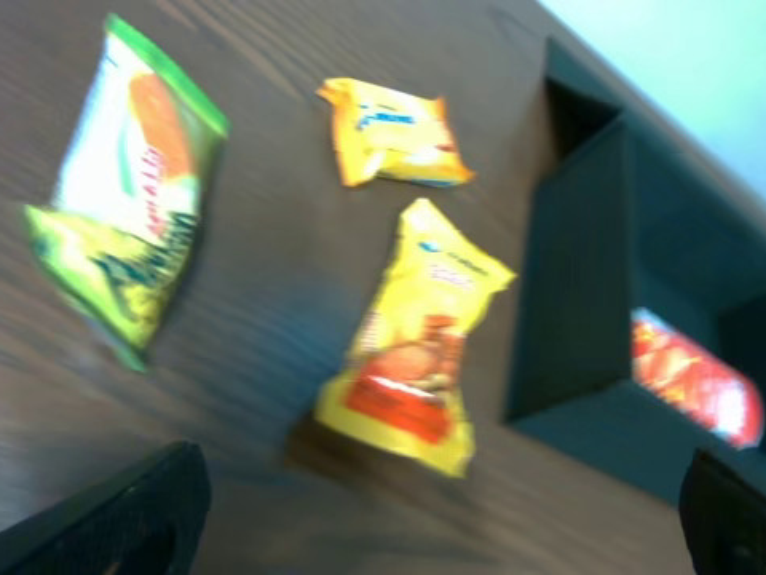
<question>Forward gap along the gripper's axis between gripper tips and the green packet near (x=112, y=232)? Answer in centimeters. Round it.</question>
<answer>9</answer>
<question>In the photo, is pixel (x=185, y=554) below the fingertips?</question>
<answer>Yes</answer>
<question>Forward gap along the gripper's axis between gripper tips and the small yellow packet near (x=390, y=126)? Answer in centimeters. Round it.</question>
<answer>21</answer>
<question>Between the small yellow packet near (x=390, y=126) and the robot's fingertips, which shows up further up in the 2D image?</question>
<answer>The small yellow packet near (x=390, y=126)</answer>
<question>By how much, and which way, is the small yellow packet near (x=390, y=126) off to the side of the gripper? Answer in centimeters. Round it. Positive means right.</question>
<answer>-3</answer>
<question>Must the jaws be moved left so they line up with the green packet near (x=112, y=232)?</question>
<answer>Yes</answer>
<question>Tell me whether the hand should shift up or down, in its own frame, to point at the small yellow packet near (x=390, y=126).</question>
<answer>up</answer>
